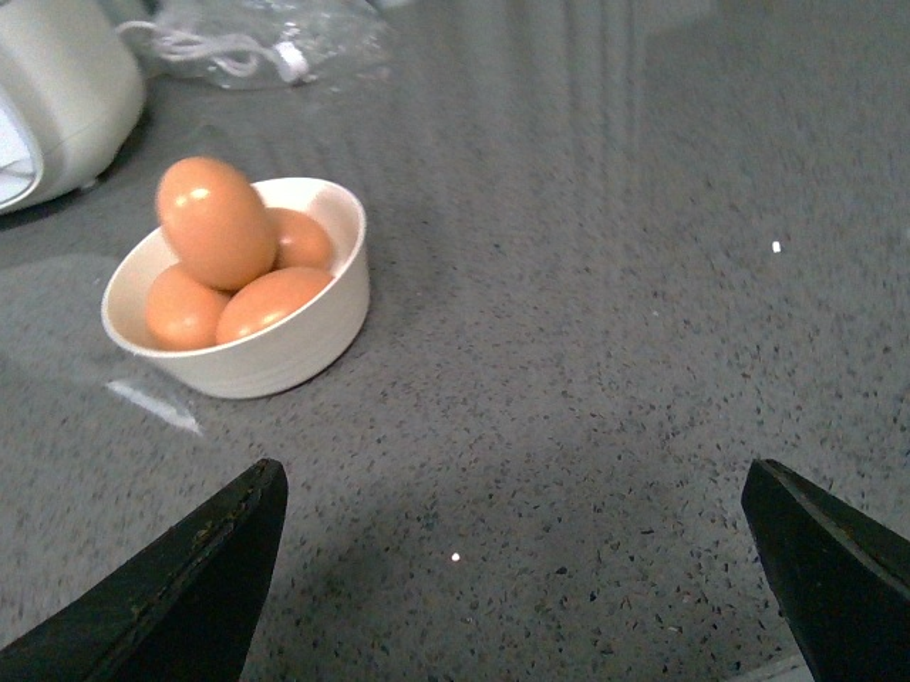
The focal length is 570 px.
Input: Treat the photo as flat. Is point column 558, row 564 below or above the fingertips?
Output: below
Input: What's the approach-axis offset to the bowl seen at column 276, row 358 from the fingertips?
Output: around 11.8 cm
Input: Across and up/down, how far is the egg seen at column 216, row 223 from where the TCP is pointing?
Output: 10.4 cm to the left, then 0.0 cm up
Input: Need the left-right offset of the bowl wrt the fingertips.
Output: 8.0 cm to the left
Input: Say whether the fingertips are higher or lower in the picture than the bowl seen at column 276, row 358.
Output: lower
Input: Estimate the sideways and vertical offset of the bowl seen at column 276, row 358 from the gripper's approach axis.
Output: 8.0 cm to the left, then 4.8 cm down
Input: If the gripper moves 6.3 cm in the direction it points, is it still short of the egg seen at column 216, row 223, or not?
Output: yes
